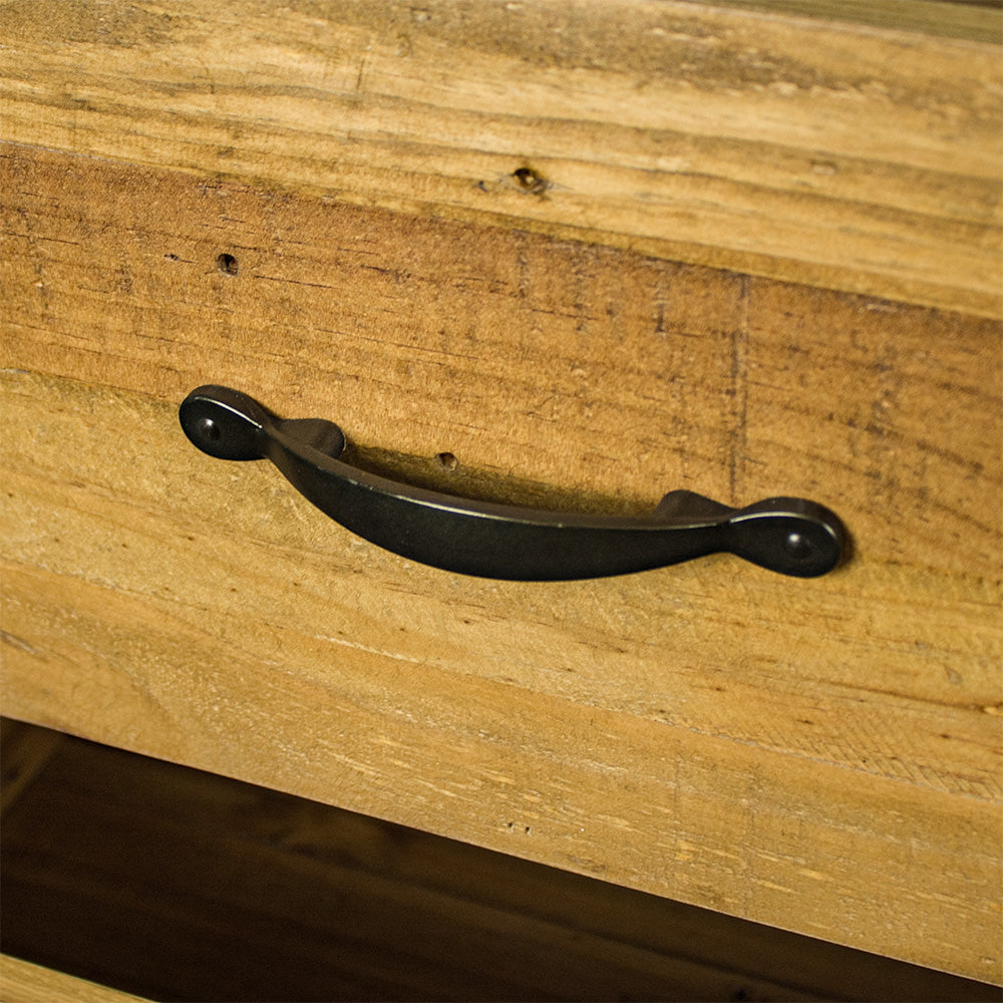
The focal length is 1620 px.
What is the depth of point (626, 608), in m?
0.346
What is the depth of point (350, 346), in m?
0.326
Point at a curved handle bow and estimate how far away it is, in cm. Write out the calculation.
Location: (505, 527)
Endpoints: (189, 436), (830, 567)
Apparent span = √((830 - 189)² + (567 - 436)²) = 654 px
Real span ≈ 13.0 cm
Depth = focal length · real span / apparent span = 1620 · 13.0 / 654 = 32.2 cm
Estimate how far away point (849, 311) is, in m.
0.290
